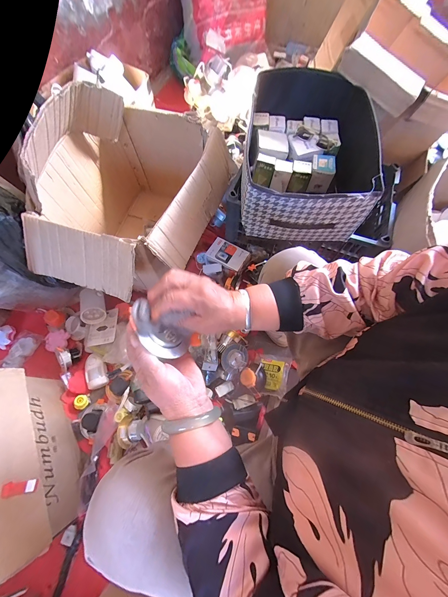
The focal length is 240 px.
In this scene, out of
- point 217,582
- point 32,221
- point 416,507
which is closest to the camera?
point 416,507

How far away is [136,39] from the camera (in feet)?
4.263

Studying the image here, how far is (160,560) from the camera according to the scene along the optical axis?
0.259 m

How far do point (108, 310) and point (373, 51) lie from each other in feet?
3.418

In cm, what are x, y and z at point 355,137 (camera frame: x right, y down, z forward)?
(39.9, -48.7, 72.9)

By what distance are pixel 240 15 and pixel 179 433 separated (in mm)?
2092

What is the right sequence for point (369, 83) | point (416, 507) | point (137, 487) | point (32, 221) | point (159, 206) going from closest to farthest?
point (416, 507)
point (137, 487)
point (32, 221)
point (369, 83)
point (159, 206)

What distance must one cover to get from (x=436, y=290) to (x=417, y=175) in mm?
1038

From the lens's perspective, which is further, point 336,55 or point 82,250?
point 336,55

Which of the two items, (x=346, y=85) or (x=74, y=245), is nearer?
(x=74, y=245)

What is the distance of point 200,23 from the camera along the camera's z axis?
50.82 inches

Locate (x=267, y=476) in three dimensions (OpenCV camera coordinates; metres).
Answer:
(0.065, 0.265, 0.359)

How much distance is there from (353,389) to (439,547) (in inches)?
4.31

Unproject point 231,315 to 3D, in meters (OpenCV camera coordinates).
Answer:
(0.010, 0.022, 0.306)

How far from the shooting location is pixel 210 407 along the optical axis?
0.319 m

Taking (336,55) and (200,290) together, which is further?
(336,55)

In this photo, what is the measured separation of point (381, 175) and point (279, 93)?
46.6 centimetres

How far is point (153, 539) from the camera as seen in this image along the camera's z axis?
26.3 cm

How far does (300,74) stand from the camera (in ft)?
2.270

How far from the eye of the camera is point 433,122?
713mm

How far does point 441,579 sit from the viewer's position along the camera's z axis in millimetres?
126

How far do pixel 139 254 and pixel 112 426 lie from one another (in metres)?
0.493

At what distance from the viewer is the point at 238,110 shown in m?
1.151
